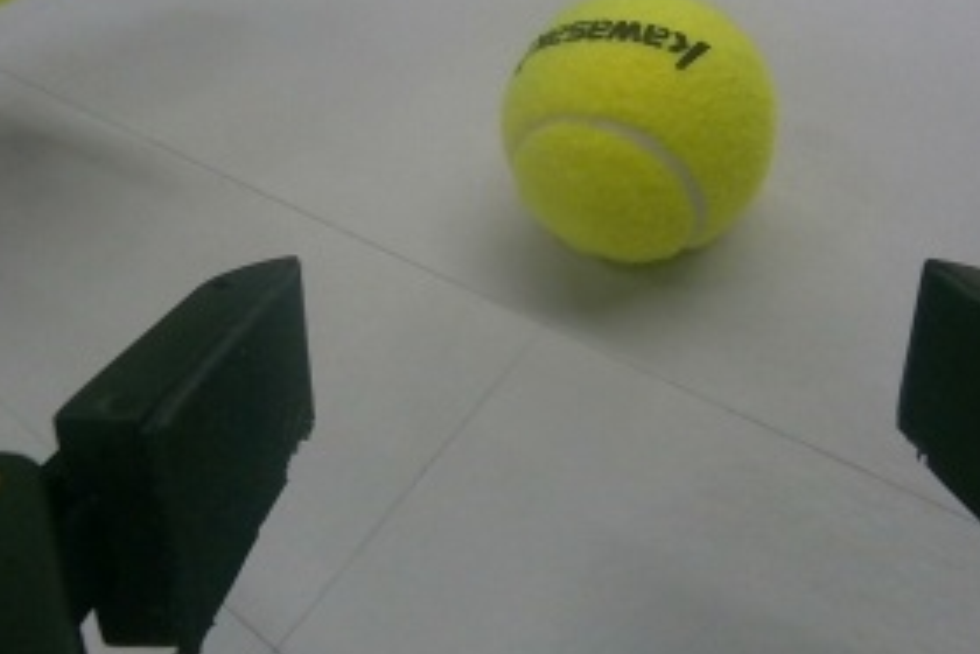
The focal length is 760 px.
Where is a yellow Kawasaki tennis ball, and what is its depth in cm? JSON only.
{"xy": [642, 89], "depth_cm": 15.9}
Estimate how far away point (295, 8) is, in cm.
32.7
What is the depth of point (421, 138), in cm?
25.3
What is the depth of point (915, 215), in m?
0.204
